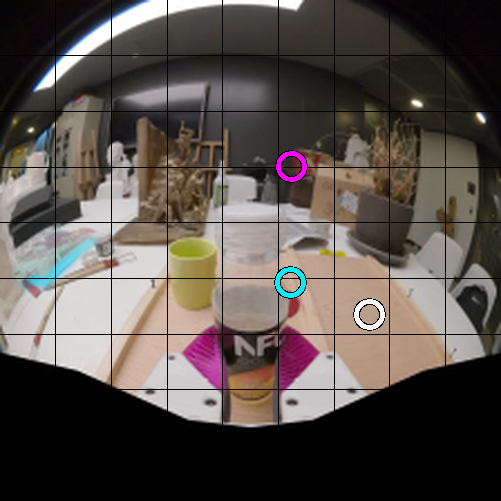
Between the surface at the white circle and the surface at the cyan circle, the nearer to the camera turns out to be the surface at the white circle.
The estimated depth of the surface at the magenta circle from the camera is 2.27 m.
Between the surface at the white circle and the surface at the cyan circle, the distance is 0.18 m.
